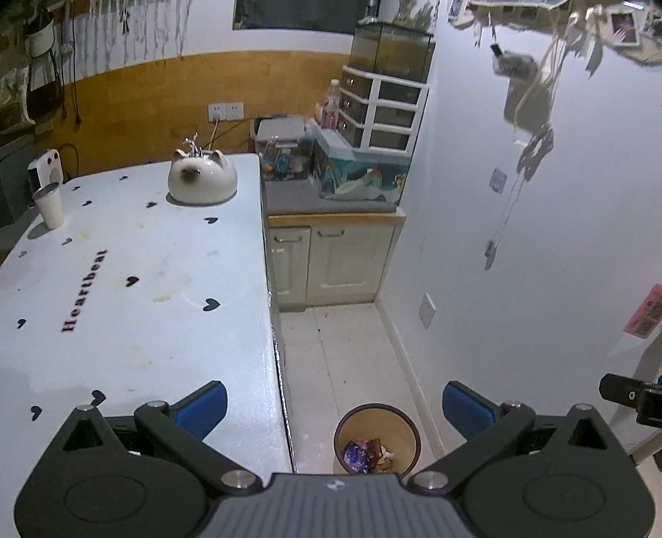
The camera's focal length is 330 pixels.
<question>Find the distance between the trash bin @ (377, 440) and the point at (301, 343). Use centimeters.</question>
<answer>Roughly 55.4 centimeters in a straight line.</answer>
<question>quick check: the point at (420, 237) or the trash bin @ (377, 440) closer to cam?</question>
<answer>Going with the trash bin @ (377, 440).</answer>
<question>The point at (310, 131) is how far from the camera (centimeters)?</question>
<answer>The camera is 128.0 centimeters from the point at (310, 131).</answer>
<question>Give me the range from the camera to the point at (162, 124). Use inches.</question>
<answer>About 52.7 inches.</answer>
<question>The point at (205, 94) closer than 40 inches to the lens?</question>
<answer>Nope.</answer>
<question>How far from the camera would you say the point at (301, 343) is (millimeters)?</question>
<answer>Estimated at 1363 millimeters.</answer>
